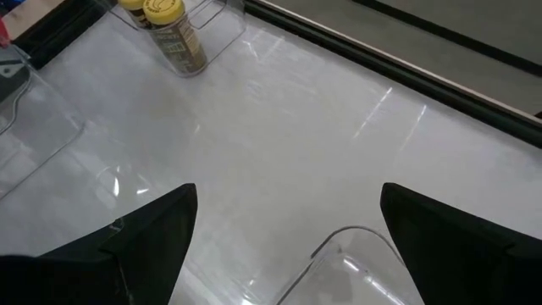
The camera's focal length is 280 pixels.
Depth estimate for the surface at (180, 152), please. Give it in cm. around 38.2cm
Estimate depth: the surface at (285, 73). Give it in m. around 0.415m
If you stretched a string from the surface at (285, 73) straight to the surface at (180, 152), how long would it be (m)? around 0.193m
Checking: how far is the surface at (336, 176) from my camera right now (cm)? around 34.4cm
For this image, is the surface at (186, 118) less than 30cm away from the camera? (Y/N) N
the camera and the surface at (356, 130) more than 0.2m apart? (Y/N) Y
